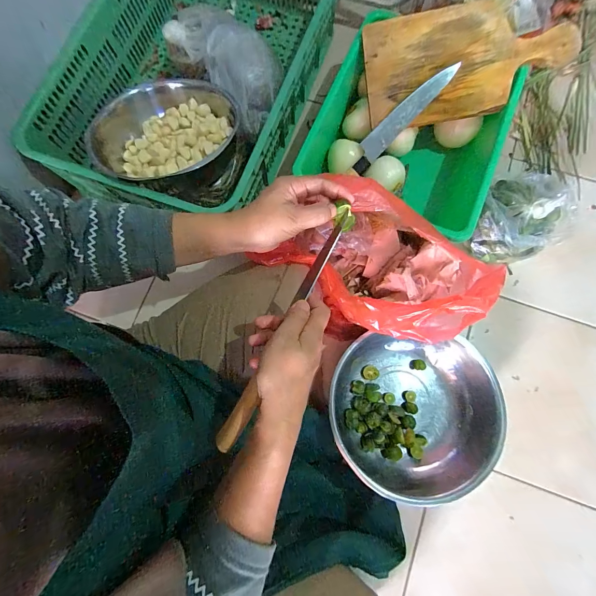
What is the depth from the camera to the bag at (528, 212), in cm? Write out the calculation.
Opposite edges: (479, 216), (574, 216)
Physical span across the view ≈ 16.5 cm
Span in pixels = 574 - 479 = 95 px
Focal length ≈ 300 px
Distance = focal length × physical span / span in pixels = 300 × 16.5 / 95 = 52.1 cm
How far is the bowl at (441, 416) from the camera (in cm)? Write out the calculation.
Opposite edges: (328, 419), (506, 419)
Physical span across the view ≈ 29.0 cm
Span in pixels = 506 - 328 = 178 px
Distance = focal length × physical span / span in pixels = 300 × 29.0 / 178 = 48.9 cm
